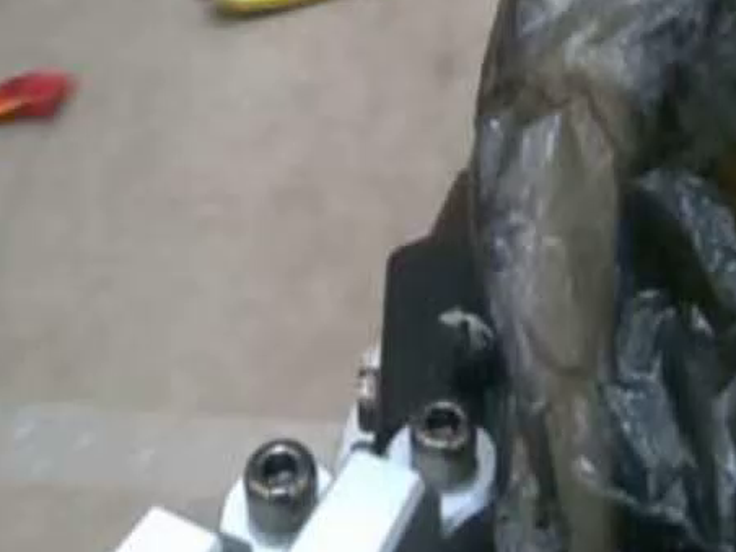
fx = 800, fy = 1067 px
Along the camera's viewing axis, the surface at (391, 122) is twenty-six inches out.
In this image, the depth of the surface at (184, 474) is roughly twenty inches.
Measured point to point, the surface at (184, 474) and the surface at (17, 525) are four inches apart.
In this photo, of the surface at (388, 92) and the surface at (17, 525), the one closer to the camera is the surface at (17, 525).
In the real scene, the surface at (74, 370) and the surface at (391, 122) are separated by eleven inches, point to point.
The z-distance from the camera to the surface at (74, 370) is twenty-one inches.
